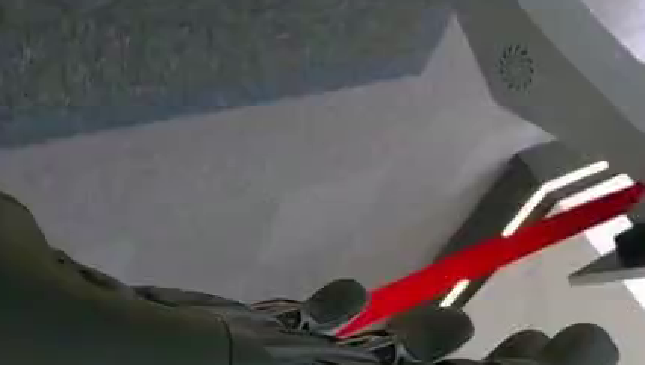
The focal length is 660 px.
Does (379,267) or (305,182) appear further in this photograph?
(379,267)

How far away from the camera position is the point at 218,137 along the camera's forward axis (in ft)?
6.246

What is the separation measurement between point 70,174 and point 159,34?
1.536ft

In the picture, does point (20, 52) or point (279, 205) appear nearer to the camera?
point (20, 52)

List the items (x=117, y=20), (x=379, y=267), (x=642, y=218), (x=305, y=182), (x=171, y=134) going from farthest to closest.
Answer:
(x=379, y=267) > (x=305, y=182) > (x=171, y=134) > (x=117, y=20) > (x=642, y=218)

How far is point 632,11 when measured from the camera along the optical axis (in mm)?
2517

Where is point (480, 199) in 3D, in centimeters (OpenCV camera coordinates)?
(83.1, 8.8, 335.9)

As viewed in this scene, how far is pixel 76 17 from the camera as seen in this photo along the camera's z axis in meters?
1.362

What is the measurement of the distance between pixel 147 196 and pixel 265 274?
921 millimetres

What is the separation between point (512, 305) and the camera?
3.357 metres

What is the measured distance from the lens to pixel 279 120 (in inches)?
78.12

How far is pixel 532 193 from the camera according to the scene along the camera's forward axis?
3.129 meters

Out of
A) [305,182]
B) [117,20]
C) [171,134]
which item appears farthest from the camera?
[305,182]

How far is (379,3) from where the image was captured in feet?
5.744

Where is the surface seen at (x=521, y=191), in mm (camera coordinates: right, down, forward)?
(998, 47, 3177)

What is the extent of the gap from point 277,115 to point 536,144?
1729 millimetres

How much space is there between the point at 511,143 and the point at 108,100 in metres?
1.972

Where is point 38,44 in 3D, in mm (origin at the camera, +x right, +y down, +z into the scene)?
(-542, -270, 1371)

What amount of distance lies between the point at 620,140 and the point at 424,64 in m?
1.059

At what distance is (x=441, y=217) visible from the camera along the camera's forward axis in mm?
3274

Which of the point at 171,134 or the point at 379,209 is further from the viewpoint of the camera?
the point at 379,209

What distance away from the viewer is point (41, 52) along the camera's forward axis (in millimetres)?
1395

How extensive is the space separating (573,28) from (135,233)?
1.426 metres
